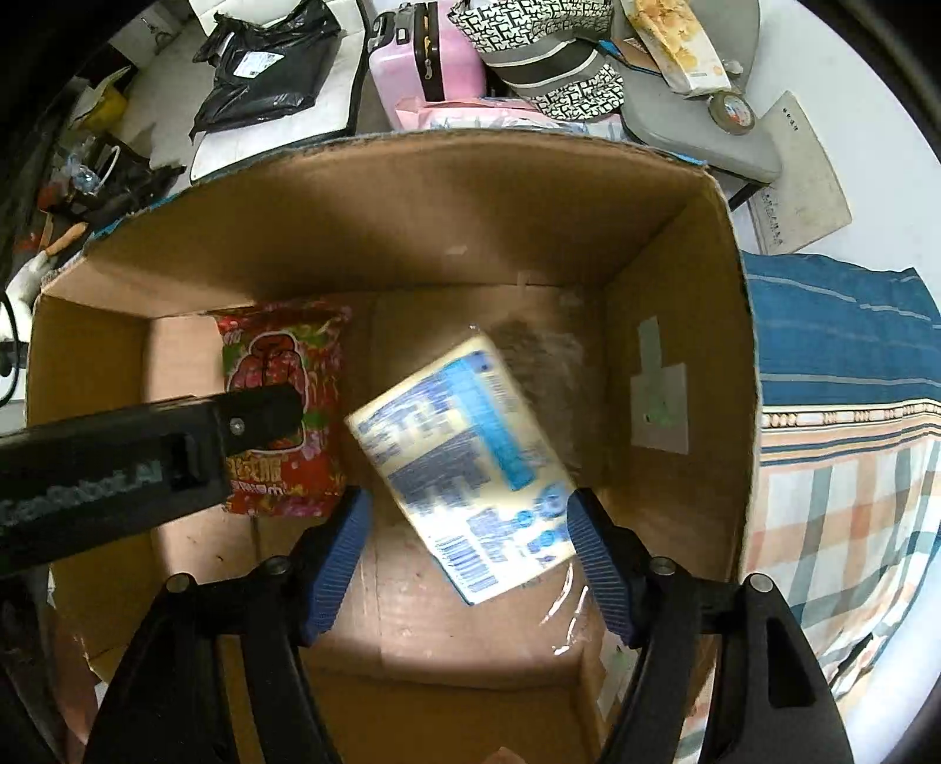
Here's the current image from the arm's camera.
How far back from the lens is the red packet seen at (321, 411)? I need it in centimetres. 15.5 cm
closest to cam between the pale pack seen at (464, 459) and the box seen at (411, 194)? the box
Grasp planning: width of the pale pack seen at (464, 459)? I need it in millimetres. 57 mm
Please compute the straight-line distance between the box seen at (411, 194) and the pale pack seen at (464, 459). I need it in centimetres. 8.7 cm
